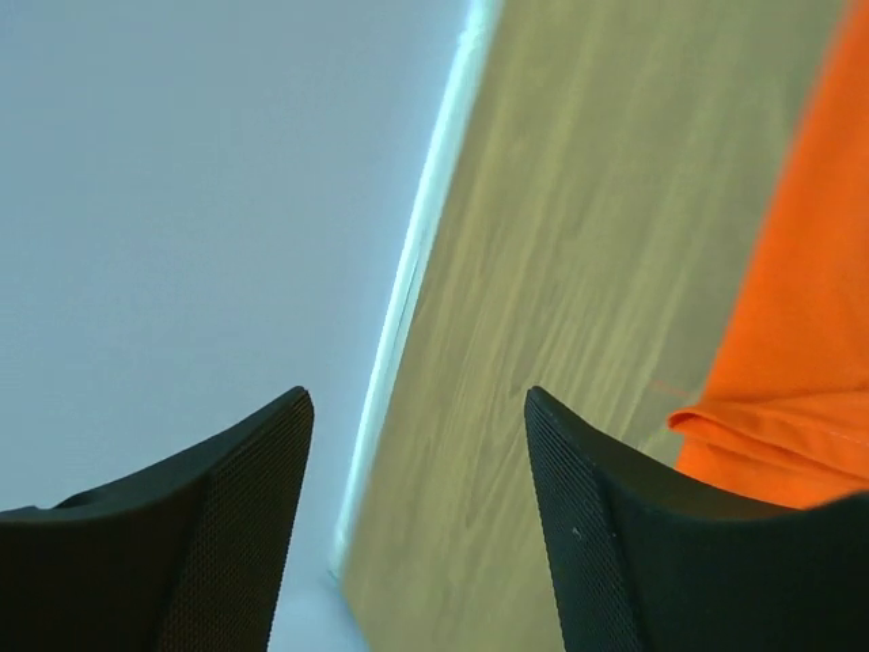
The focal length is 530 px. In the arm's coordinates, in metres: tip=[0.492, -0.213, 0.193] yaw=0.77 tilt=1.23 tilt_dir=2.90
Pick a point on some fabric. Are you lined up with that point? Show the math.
Fabric: at (777, 428)
Going straight down, the gripper lands at: (725, 374)
Gap right in the image ~ 0.022 m
Gap up in the image ~ -0.022 m
Image right, in the arm's axes = (cos(yaw), sin(yaw)) = (cos(0.77), sin(0.77)) = (0.718, 0.696)
Image up, in the arm's axes = (-sin(yaw), cos(yaw)) = (-0.696, 0.718)
Move = gap right * image right + gap up * image up = 0.022 * (0.718, 0.696) + (-0.022) * (-0.696, 0.718) = (0.031, 0.000) m
Target = tip + move = (0.492, -0.213) + (0.031, 0.000) = (0.523, -0.213) m
Length of the move = sqrt(0.031**2 + 0.000**2) = 0.031 m
Lined up (within 0.02 m)? 0.031 >= 0.02, so no
